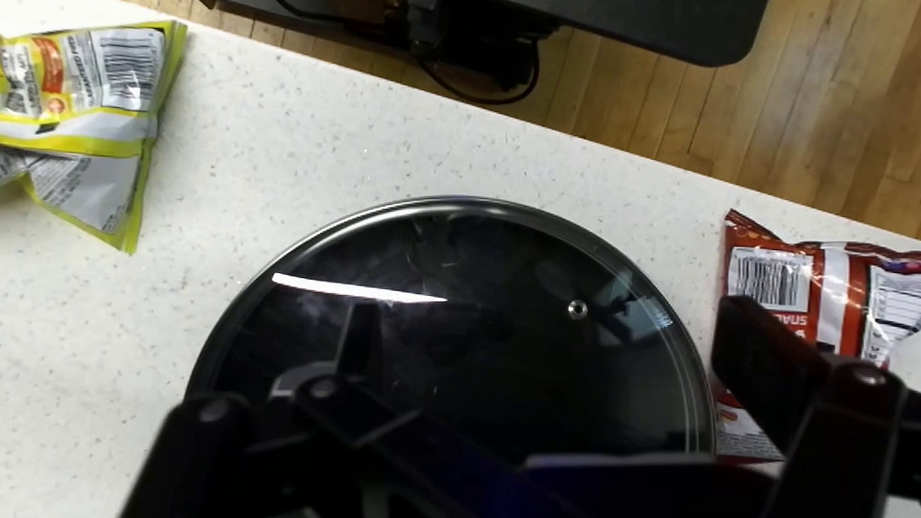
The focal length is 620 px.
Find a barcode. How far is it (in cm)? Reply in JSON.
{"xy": [129, 54], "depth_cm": 31.5}
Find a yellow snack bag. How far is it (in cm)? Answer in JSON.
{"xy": [61, 92], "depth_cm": 30.5}
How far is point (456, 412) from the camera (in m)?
0.36
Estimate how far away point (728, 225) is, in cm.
36.8
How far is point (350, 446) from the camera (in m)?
0.10
